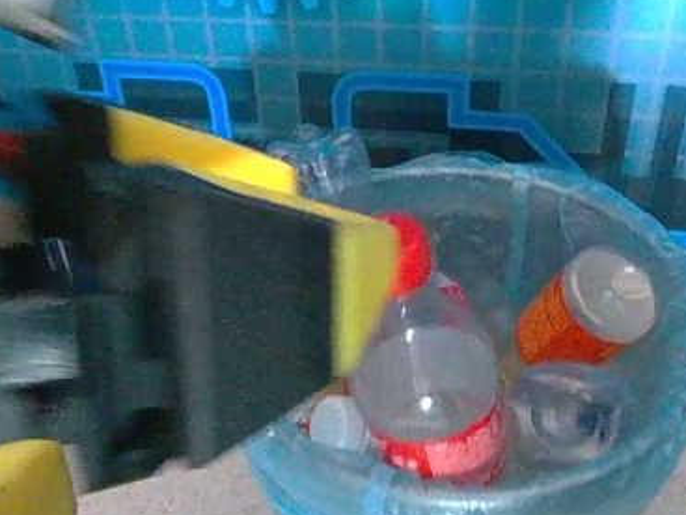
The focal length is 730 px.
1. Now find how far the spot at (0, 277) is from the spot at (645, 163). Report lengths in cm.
~56.7 centimetres
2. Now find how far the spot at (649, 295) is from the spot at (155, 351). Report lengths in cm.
~34.3 centimetres
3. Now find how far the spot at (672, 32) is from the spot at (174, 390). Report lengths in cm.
~51.9 centimetres
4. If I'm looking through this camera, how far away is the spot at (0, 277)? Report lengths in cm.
~14.8 centimetres
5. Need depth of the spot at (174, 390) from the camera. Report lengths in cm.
~14.8 centimetres
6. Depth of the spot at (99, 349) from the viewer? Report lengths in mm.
~144 millimetres
